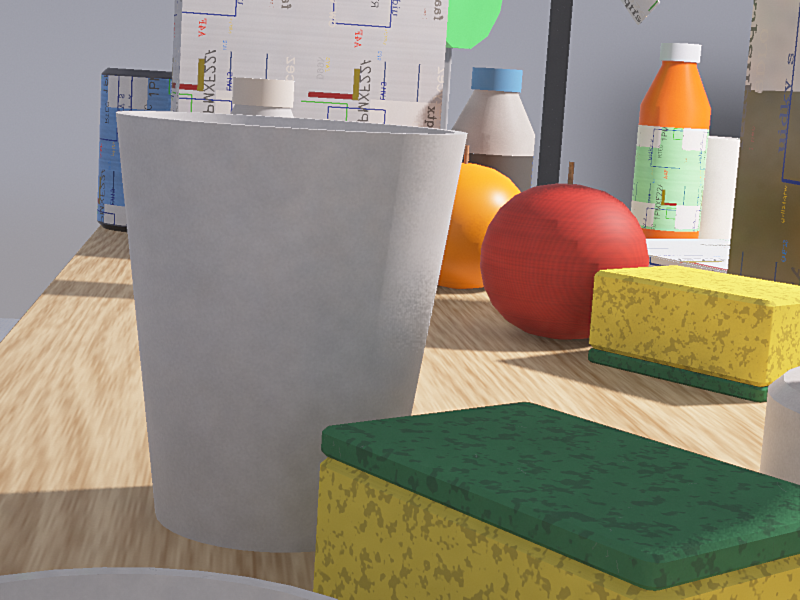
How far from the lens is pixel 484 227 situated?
0.749 meters

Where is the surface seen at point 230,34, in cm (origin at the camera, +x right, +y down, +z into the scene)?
(-9.7, -15.2, 80.5)

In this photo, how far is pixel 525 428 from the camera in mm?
302

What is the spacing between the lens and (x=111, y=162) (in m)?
0.951

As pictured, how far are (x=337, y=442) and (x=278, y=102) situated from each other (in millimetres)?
415

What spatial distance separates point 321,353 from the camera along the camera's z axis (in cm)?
31.8

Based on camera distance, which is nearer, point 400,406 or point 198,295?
point 198,295

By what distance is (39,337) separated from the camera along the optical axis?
1.875ft

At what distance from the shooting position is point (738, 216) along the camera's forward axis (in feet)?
2.377

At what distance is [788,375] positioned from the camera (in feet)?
1.324

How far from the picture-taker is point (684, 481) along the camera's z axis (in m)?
0.268

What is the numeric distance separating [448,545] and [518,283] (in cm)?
36.1

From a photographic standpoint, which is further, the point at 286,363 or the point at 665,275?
the point at 665,275

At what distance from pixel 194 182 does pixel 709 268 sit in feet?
2.015

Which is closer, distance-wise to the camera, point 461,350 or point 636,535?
point 636,535

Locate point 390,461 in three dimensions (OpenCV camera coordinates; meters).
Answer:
(-0.002, 0.032, 0.274)

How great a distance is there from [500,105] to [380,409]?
1.699 ft
